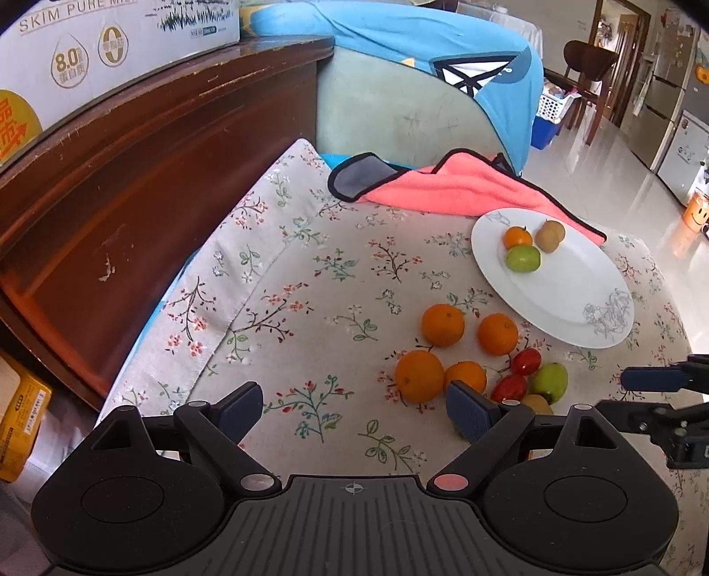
In Hebrew reading order, which of the green fruit located at [550, 383] or the big orange located at [419, 379] would be read last?
the big orange
Does nudging the big orange located at [419, 379] toward the left edge of the picture mean closing in on the green fruit located at [550, 383] sideways?
no
